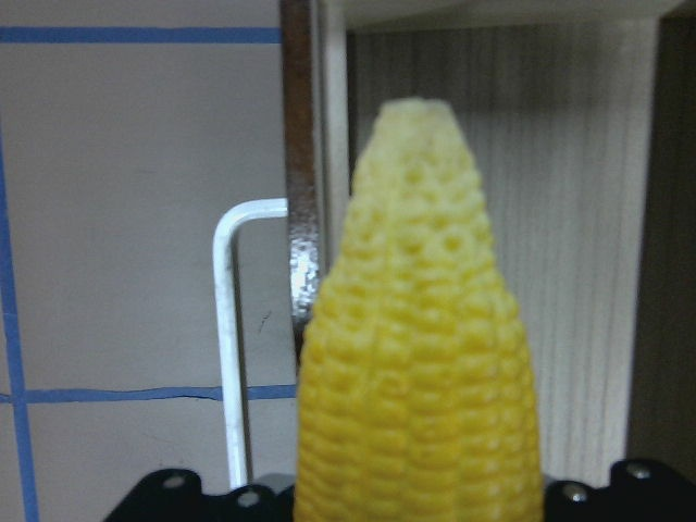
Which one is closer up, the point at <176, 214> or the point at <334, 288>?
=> point at <334, 288>
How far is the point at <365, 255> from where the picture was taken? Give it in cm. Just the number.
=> 10.0
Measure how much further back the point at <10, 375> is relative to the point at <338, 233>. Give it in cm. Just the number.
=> 17.9
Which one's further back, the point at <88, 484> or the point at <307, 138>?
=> point at <88, 484>
